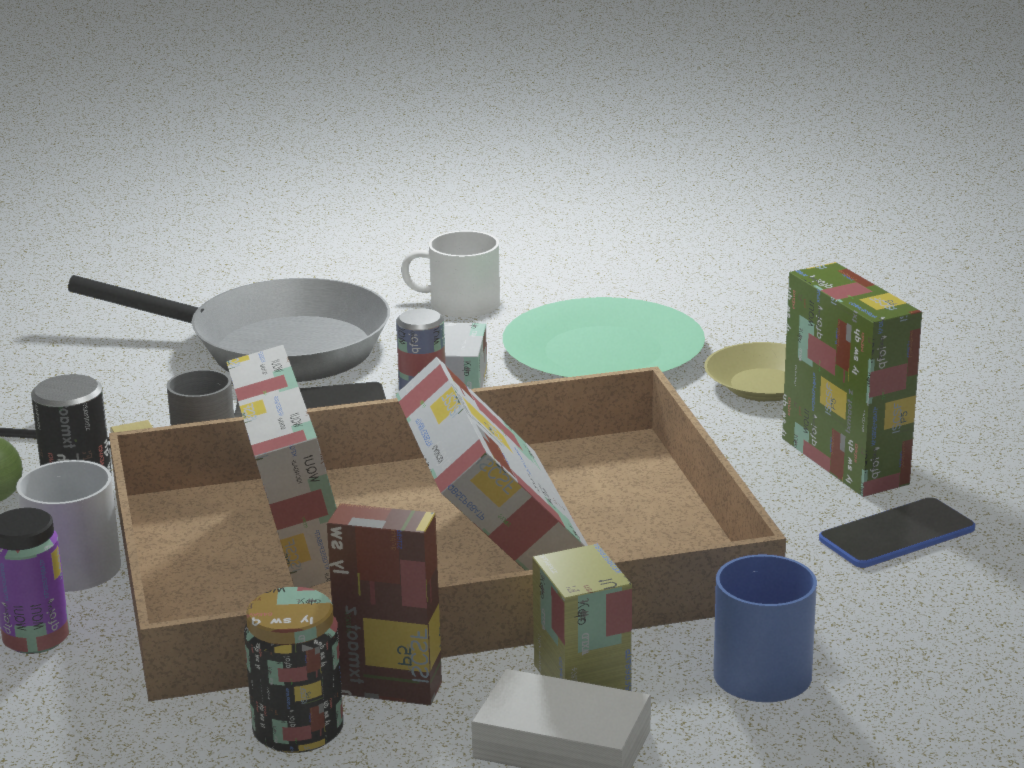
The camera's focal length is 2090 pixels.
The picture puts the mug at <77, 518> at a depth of 6.6ft.
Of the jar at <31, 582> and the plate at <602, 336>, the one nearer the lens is the jar.
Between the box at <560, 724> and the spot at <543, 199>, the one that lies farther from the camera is the spot at <543, 199>.
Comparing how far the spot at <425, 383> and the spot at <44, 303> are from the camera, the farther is the spot at <44, 303>.
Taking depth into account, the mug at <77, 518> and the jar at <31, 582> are 0.4ft apart.
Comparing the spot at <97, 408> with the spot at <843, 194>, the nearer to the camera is the spot at <97, 408>.
